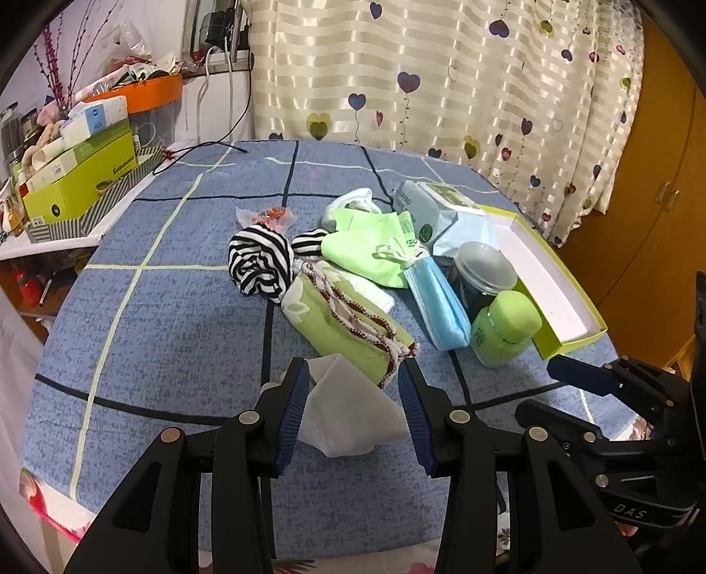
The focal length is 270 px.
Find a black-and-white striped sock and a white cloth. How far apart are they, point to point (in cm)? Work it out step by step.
Black-and-white striped sock: at (260, 258), depth: about 22.8 cm
White cloth: at (349, 415), depth: about 14.3 cm
Offset across the image: about 12.7 cm
Depth offset = 22.8 - 14.3 = 8.5 cm
Total distance = sqrt(offset across the image^2 + depth offset^2) = sqrt(12.7^2 + 8.5^2) = 15.3 cm
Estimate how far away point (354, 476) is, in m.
0.153
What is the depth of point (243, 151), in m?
0.498
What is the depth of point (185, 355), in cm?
19.1
